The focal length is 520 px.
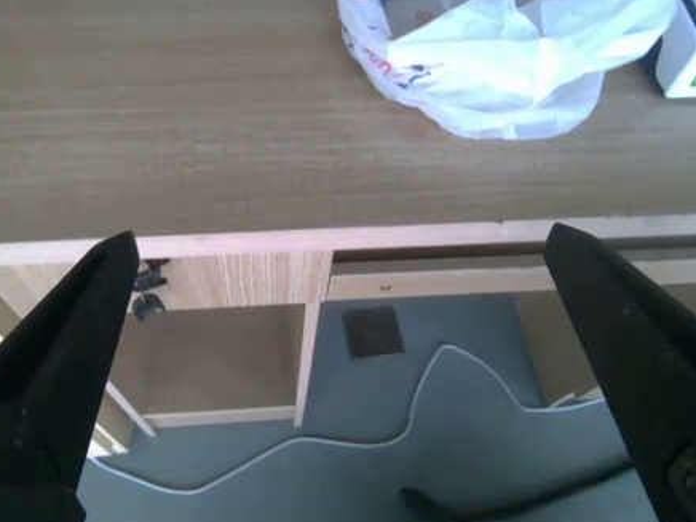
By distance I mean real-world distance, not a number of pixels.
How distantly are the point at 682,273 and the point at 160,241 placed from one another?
441 mm

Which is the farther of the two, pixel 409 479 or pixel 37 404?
pixel 409 479

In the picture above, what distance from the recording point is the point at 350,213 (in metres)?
0.400

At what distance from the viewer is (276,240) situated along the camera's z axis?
0.392m

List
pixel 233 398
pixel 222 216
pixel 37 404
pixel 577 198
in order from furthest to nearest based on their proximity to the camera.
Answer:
pixel 233 398, pixel 577 198, pixel 222 216, pixel 37 404

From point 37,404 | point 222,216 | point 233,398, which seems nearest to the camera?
point 37,404

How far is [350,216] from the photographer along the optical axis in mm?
399

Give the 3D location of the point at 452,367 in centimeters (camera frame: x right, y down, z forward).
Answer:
(22.2, 23.1, 113.9)

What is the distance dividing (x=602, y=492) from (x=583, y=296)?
1118 mm

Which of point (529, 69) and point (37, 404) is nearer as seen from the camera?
point (37, 404)

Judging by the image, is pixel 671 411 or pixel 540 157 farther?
pixel 540 157

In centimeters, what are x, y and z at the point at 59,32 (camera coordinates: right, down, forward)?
(-27.8, -22.2, 47.8)

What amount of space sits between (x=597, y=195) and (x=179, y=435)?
85.1 centimetres

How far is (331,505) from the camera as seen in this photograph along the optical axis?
96.5cm

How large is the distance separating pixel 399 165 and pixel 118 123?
0.237 metres

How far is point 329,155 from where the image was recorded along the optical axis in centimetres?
42.8

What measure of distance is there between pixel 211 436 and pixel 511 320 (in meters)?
0.703

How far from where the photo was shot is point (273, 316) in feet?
3.245

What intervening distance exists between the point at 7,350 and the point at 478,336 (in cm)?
116.6

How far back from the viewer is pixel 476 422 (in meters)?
1.087

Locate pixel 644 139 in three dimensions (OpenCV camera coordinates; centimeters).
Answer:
(25.0, -10.3, 47.0)

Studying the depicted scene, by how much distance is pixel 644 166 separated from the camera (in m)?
0.452

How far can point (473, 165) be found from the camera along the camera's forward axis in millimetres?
441
